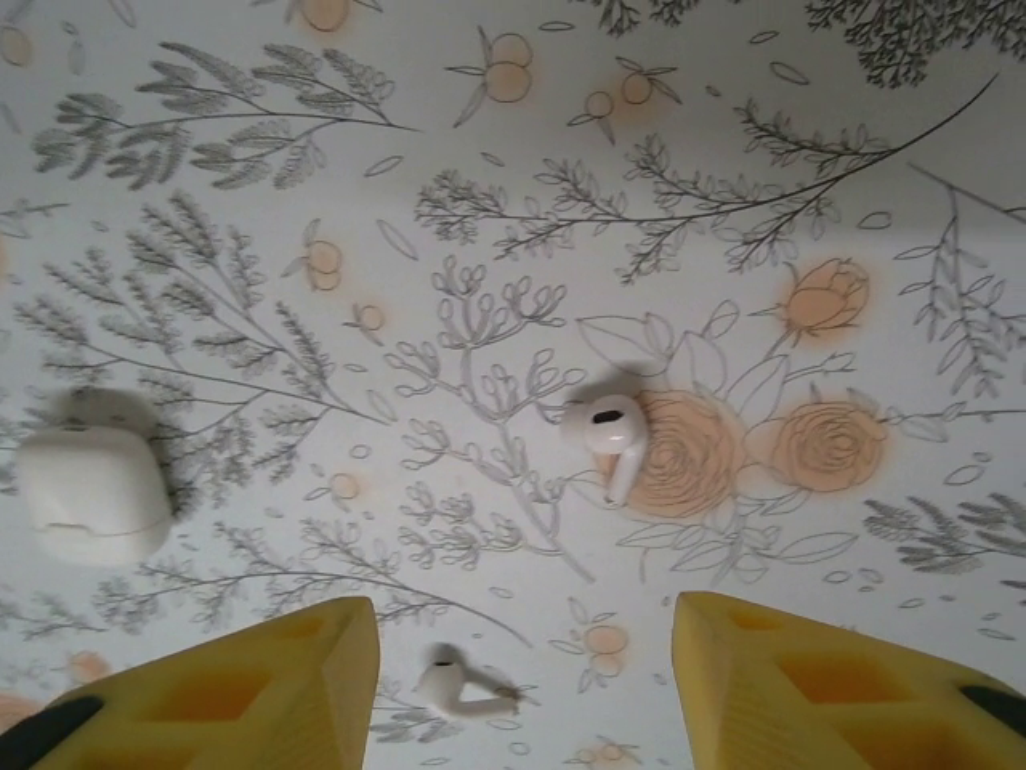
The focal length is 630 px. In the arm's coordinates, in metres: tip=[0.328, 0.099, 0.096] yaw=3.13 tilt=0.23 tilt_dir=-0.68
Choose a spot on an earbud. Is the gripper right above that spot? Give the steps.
Earbud: at (611, 425)
Going straight down, the gripper lands at: (574, 430)
Error right in the image ~ 0.010 m
Error up in the image ~ 0.006 m
Image right, in the arm's axes = (cos(yaw), sin(yaw)) = (cos(3.13), sin(3.13)) = (-1.000, 0.012)
Image up, in the arm's axes = (-sin(yaw), cos(yaw)) = (-0.012, -1.000)
Move = error right * image right + error up * image up = 0.010 * (-1.000, 0.012) + 0.006 * (-0.012, -1.000) = (-0.010, -0.006) m
New position = tip + move = (0.328, 0.099) + (-0.010, -0.006) = (0.318, 0.093) m
Length of the move = sqrt((-0.010)**2 + (-0.006)**2) = 0.012 m
Lined up (within 0.02 m)? 0.012 < 0.02, so yes
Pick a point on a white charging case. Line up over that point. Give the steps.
White charging case: at (90, 485)
Going straight down, the gripper lands at: (574, 430)
Error right in the image ~ -0.143 m
Error up in the image ~ -0.020 m
Image right, in the arm's axes = (cos(yaw), sin(yaw)) = (cos(3.13), sin(3.13)) = (-1.000, 0.012)
Image up, in the arm's axes = (-sin(yaw), cos(yaw)) = (-0.012, -1.000)
Move = error right * image right + error up * image up = -0.143 * (-1.000, 0.012) + (-0.020) * (-0.012, -1.000) = (0.143, 0.018) m
New position = tip + move = (0.328, 0.099) + (0.143, 0.018) = (0.471, 0.117) m
Length of the move = sqrt(0.143**2 + 0.018**2) = 0.144 m
Lined up already (within 0.02 m)? 0.144 >= 0.02, so no
